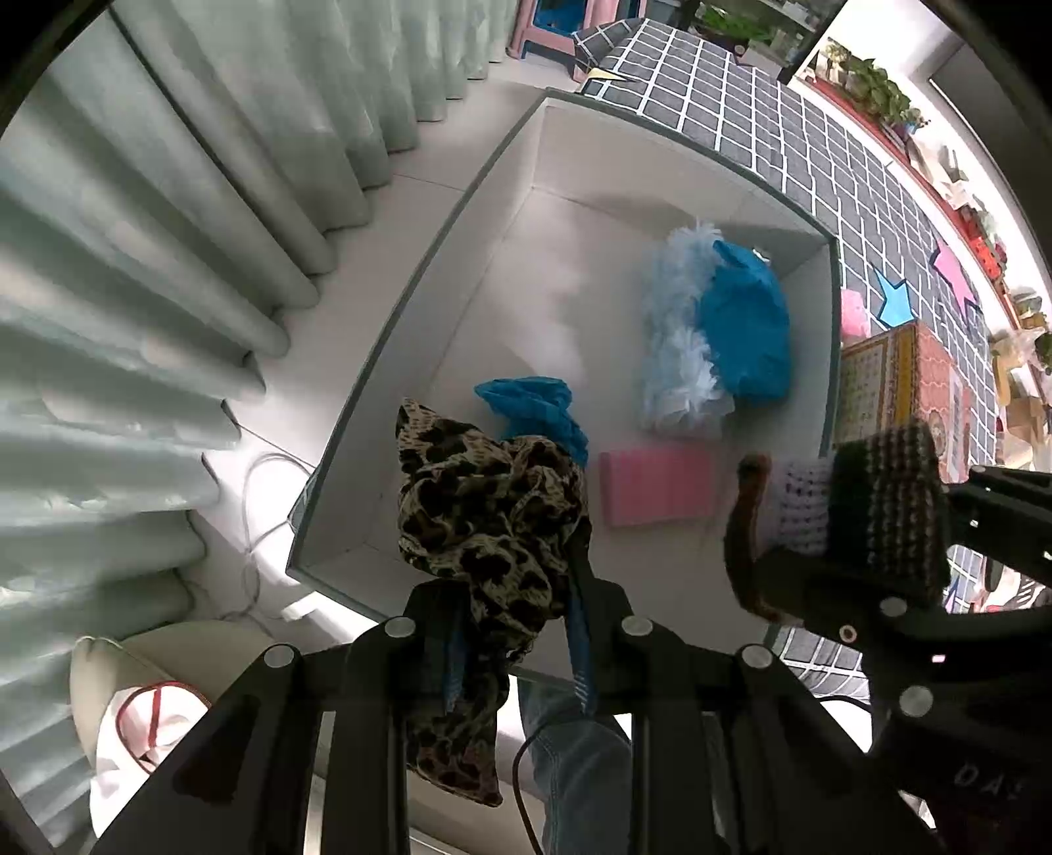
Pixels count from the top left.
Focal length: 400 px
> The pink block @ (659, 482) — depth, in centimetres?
22.4 centimetres.
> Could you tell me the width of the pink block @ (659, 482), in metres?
0.044 metres.
